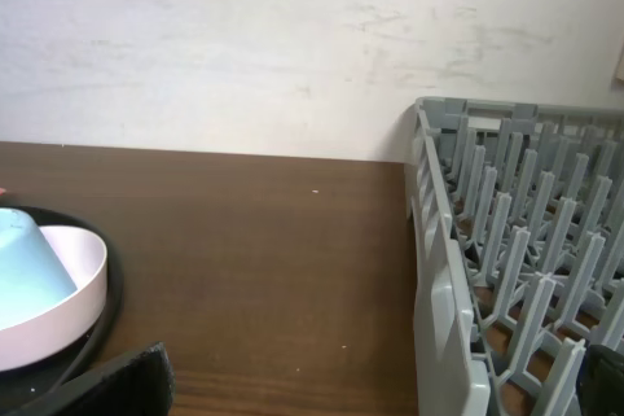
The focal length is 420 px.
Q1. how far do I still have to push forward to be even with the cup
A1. 5.8 inches

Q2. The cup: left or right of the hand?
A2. left

